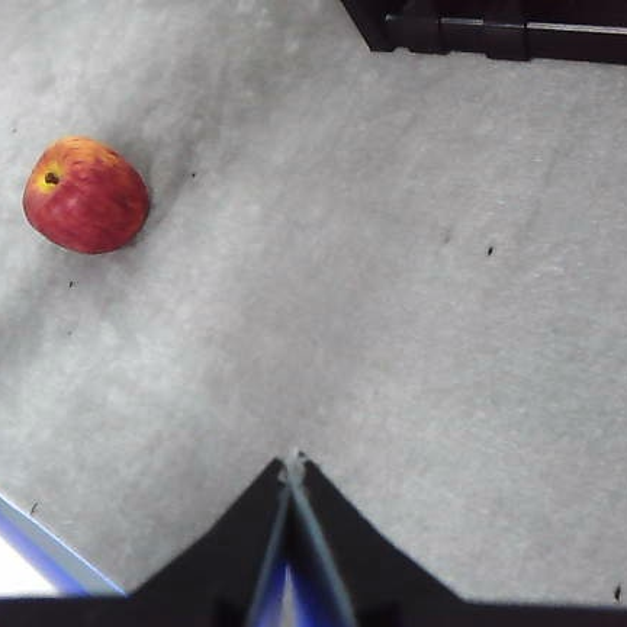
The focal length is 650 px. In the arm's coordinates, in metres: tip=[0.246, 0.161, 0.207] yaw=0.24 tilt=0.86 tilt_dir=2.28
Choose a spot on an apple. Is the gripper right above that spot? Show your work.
Apple: at (86, 196)
Where the gripper would land: (497, 546)
Error right in the picture: about -0.216 m
Error up in the picture: about 0.210 m
Picture right, in the arm's axes = (cos(yaw), sin(yaw)) = (cos(0.24), sin(0.24)) = (0.971, 0.238)
Picture up, in the arm's axes = (-sin(yaw), cos(yaw)) = (-0.238, 0.971)
Move = error right * picture right + error up * picture up = -0.216 * (0.971, 0.238) + 0.210 * (-0.238, 0.971) = (-0.260, 0.153) m
Target = tip + move = (0.246, 0.161) + (-0.260, 0.153) = (-0.014, 0.314) m
Distance to move = sqrt((-0.260)^2 + 0.153^2) = 0.302 m
Lined up (within 0.02 m)? 0.302 >= 0.02, so no
